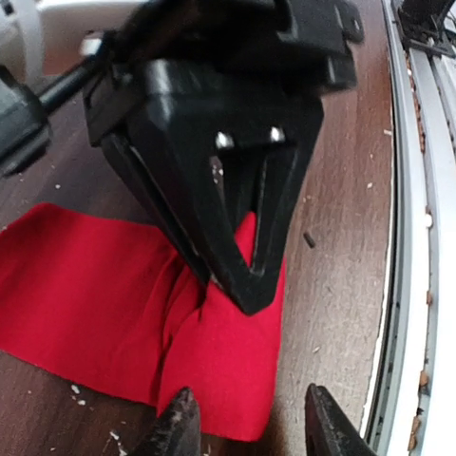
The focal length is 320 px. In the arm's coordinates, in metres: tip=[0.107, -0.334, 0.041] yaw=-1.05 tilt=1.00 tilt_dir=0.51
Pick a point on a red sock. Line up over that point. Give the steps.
Red sock: pixel (90, 298)
Where the gripper would land: (251, 401)
Gap right in the picture ≈ -0.075 m
Gap up in the picture ≈ 0.042 m
Picture right, in the arm's axes = (cos(yaw), sin(yaw)) = (cos(-1.05), sin(-1.05)) = (0.498, -0.867)
Picture up, in the arm's axes = (-sin(yaw), cos(yaw)) = (0.867, 0.498)
Move = gap right × picture right + gap up × picture up = -0.075 × (0.498, -0.867) + 0.042 × (0.867, 0.498) = (-0.001, 0.086) m
Goal = tip + move = (0.107, -0.334) + (-0.001, 0.086) = (0.106, -0.248) m
Distance to move = √((-0.001)² + 0.086²) = 0.086 m
Lined up before the move (within 0.02 m)? 0.086 ≥ 0.02, so no
